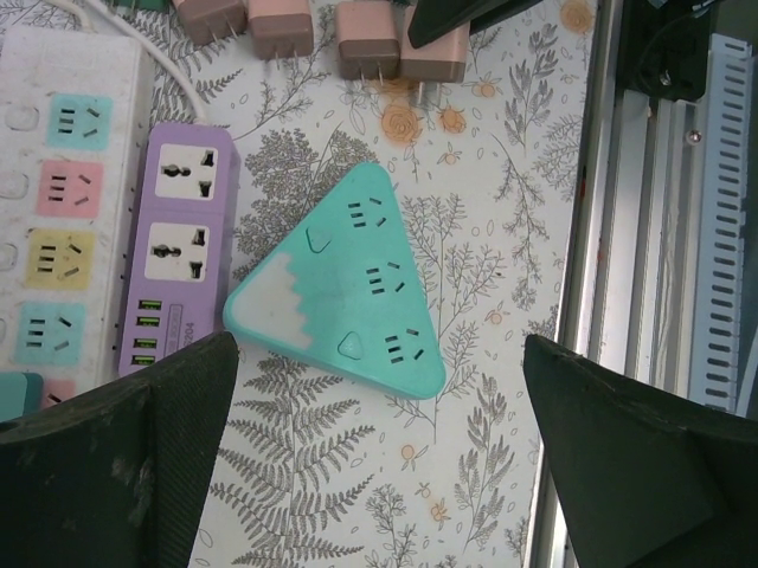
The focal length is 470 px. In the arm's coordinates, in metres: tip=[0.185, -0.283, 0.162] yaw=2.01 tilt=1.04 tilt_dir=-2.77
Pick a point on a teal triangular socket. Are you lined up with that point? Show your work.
Teal triangular socket: pixel (355, 284)
Spot straight below the gripper: (356, 351)
Gap right in the picture ≈ 0.000 m
Gap up in the picture ≈ 0.040 m
Picture right, in the arm's axes = (cos(yaw), sin(yaw)) = (cos(2.01), sin(2.01)) = (-0.425, 0.905)
Picture up, in the arm's axes = (-sin(yaw), cos(yaw)) = (-0.905, -0.425)
Move = gap right * picture right + gap up * picture up = 0.000 * (-0.425, 0.905) + 0.040 * (-0.905, -0.425) = (-0.036, -0.017) m
New position = tip + move = (0.185, -0.283) + (-0.036, -0.017) = (0.149, -0.300) m
Distance to move = sqrt((-0.036)^2 + (-0.017)^2) = 0.040 m
Lined up (within 0.02 m)? 0.040 >= 0.02, so no
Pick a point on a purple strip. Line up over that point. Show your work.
Purple strip: pixel (179, 236)
Spot straight below the gripper: (356, 351)
Gap right in the picture ≈ -0.105 m
Gap up in the picture ≈ 0.067 m
Picture right, in the arm's axes = (cos(yaw), sin(yaw)) = (cos(2.01), sin(2.01)) = (-0.425, 0.905)
Picture up, in the arm's axes = (-sin(yaw), cos(yaw)) = (-0.905, -0.425)
Move = gap right * picture right + gap up * picture up = -0.105 * (-0.425, 0.905) + 0.067 * (-0.905, -0.425) = (-0.016, -0.123) m
New position = tip + move = (0.185, -0.283) + (-0.016, -0.123) = (0.169, -0.406) m
Distance to move = sqrt((-0.016)^2 + (-0.123)^2) = 0.124 m
Lined up before the move (within 0.02 m)? 0.124 >= 0.02, so no
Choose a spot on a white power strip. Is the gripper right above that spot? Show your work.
White power strip: pixel (71, 179)
Spot straight below the gripper: (356, 351)
Gap right in the picture ≈ -0.168 m
Gap up in the picture ≈ 0.099 m
Picture right, in the arm's axes = (cos(yaw), sin(yaw)) = (cos(2.01), sin(2.01)) = (-0.425, 0.905)
Picture up, in the arm's axes = (-sin(yaw), cos(yaw)) = (-0.905, -0.425)
Move = gap right * picture right + gap up * picture up = -0.168 * (-0.425, 0.905) + 0.099 * (-0.905, -0.425) = (-0.018, -0.194) m
New position = tip + move = (0.185, -0.283) + (-0.018, -0.194) = (0.167, -0.477) m
Distance to move = sqrt((-0.018)^2 + (-0.194)^2) = 0.195 m
Lined up (within 0.02 m)? 0.195 >= 0.02, so no
